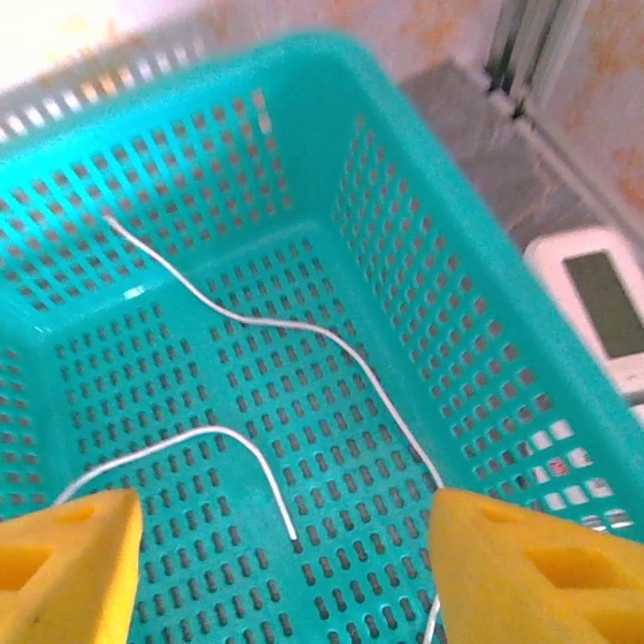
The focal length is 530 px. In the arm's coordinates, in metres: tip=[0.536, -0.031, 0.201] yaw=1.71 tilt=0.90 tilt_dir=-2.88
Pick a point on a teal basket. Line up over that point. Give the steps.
Teal basket: at (413, 242)
Where the gripper would land: (342, 545)
Error right in the image ≈ 0.040 m
Error up in the image ≈ 0.123 m
Image right, in the arm's axes = (cos(yaw), sin(yaw)) = (cos(1.71), sin(1.71)) = (-0.139, 0.990)
Image up, in the arm's axes = (-sin(yaw), cos(yaw)) = (-0.990, -0.139)
Move = error right * image right + error up * image up = 0.040 * (-0.139, 0.990) + 0.123 * (-0.990, -0.139) = (-0.127, 0.023) m
New position = tip + move = (0.536, -0.031) + (-0.127, 0.023) = (0.409, -0.008) m
Distance to move = sqrt((-0.127)^2 + 0.023^2) = 0.129 m
Lined up before the move (within 0.02 m)? 0.129 >= 0.02, so no
